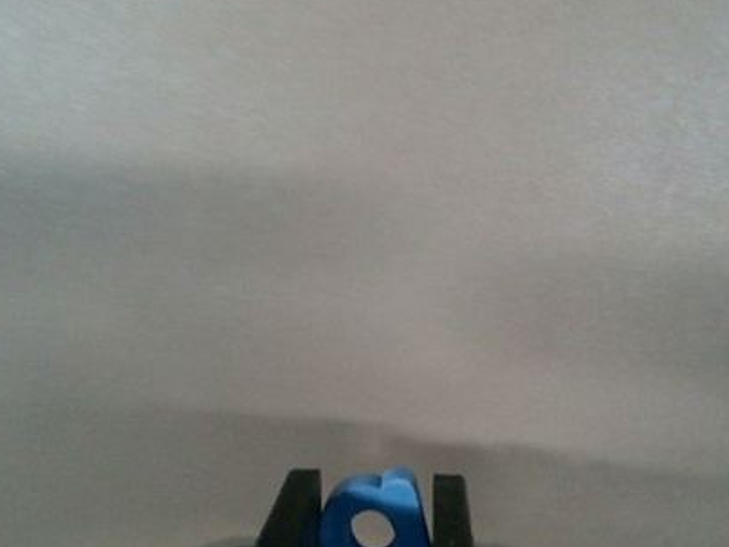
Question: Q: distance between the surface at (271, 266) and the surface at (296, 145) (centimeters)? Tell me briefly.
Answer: The real-world distance between the surface at (271, 266) and the surface at (296, 145) is approximately 3.4 cm.

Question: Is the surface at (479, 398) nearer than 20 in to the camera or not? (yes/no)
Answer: Yes

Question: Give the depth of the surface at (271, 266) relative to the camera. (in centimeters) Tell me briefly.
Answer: Looking through the camera, the surface at (271, 266) is about 19.5 cm away.

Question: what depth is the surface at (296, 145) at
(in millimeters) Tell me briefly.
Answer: The estimated depth of the surface at (296, 145) from the camera is 190 mm.

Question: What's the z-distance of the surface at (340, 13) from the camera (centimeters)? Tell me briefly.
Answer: Looking through the camera, the surface at (340, 13) is about 18.4 cm away.

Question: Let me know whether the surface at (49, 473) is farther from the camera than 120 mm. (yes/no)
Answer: Yes

